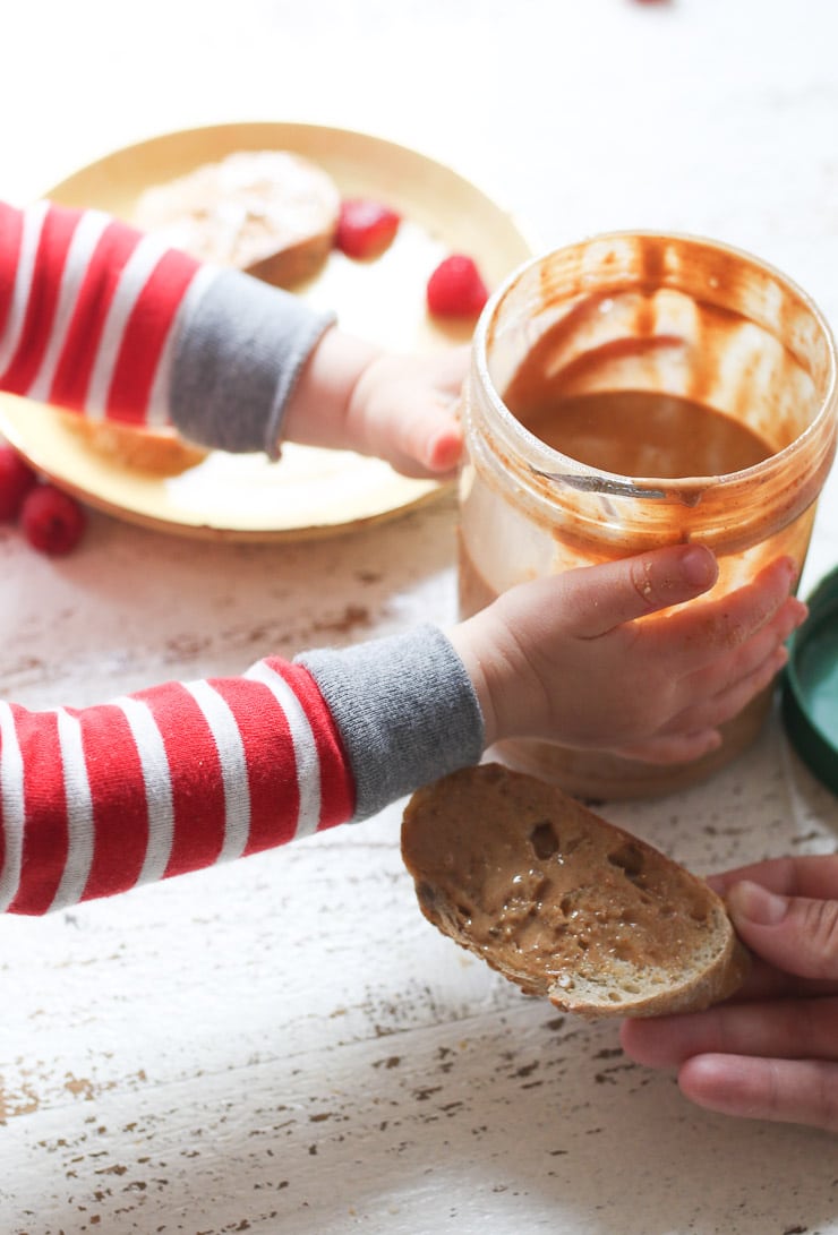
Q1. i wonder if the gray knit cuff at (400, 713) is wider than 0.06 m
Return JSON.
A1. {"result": false}

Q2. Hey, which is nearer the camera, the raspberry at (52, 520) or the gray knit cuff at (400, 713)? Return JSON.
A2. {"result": "gray knit cuff"}

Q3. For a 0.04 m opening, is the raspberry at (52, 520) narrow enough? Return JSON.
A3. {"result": true}

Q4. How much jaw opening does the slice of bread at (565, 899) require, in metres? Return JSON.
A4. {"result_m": 0.050}

